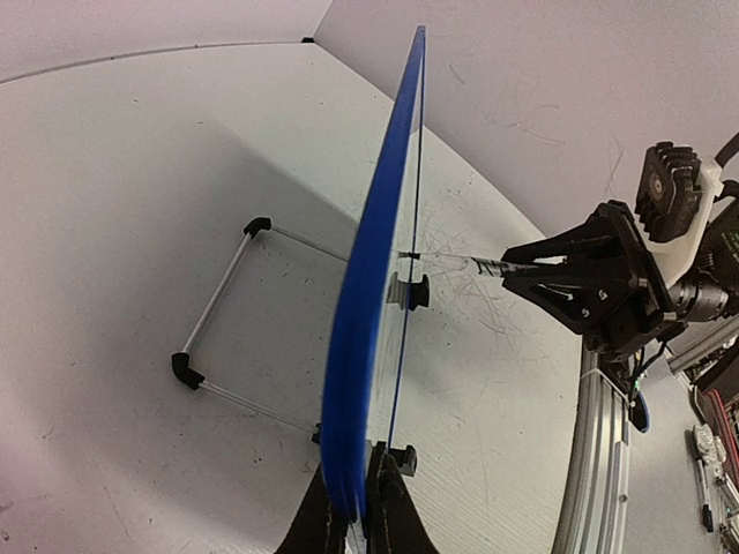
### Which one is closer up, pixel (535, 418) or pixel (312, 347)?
pixel (312, 347)

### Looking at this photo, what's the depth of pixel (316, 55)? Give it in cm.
66.1 cm

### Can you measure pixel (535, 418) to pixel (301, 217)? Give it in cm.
31.0 cm

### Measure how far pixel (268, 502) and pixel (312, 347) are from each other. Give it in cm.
11.9 cm

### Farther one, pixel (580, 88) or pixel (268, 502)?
pixel (580, 88)

